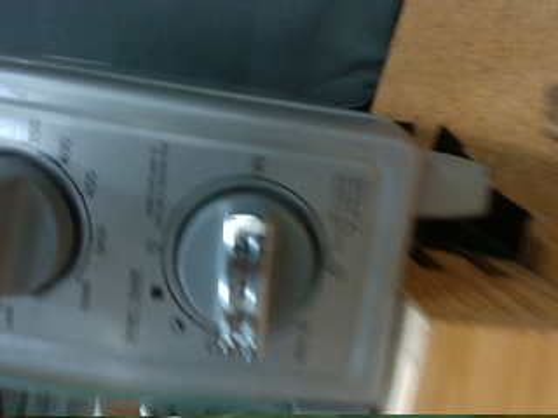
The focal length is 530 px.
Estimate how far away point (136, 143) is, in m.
0.132
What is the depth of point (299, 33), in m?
0.389
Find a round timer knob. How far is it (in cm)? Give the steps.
Location: (37, 220)
Edge pixels: (39, 164), (39, 289)
Size in pixels = 289 - 164 = 125 px
True size ≈ 3.1 cm
Distance from the camera = focal length × true size / size in pixels = 530 × 3.1 / 125 = 13.1 cm
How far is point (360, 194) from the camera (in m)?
0.138
